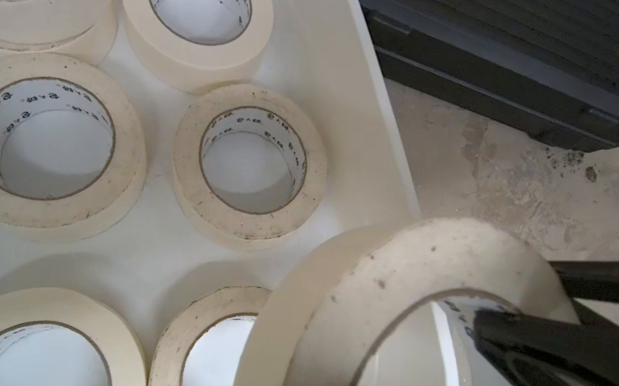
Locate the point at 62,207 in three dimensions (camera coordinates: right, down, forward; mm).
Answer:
(-153, 9, 239)

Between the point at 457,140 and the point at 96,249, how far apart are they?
347 mm

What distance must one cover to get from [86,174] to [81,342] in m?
0.112

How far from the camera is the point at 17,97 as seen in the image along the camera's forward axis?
26.4 cm

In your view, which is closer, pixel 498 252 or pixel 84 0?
pixel 498 252

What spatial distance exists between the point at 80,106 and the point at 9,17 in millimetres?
62

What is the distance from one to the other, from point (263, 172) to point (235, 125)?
42mm

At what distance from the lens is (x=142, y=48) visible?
30.6 centimetres

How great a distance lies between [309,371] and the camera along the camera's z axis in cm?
8.7

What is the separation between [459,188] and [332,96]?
16.2cm

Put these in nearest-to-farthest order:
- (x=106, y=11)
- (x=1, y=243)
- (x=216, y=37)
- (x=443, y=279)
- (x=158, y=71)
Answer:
(x=443, y=279) < (x=1, y=243) < (x=106, y=11) < (x=158, y=71) < (x=216, y=37)

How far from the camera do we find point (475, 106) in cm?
41.5

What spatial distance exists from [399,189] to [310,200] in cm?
6.7

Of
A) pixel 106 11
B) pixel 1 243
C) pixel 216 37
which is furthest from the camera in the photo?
pixel 216 37

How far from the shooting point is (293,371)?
8.5cm

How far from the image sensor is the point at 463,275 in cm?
10.6

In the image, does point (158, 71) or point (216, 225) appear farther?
point (158, 71)

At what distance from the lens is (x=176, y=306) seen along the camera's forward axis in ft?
0.899

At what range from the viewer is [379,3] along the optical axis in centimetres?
33.4

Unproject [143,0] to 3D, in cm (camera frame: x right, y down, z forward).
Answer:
(-12.4, -13.3, 30.3)

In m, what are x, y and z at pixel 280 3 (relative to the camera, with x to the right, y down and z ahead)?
(-0.027, -0.162, 0.376)

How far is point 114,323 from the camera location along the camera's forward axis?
0.226m

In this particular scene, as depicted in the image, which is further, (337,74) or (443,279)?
(337,74)
